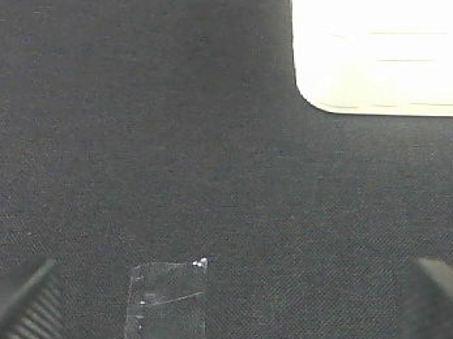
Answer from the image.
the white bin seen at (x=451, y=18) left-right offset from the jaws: 125 millimetres to the right
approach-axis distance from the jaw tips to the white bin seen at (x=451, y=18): 251 millimetres
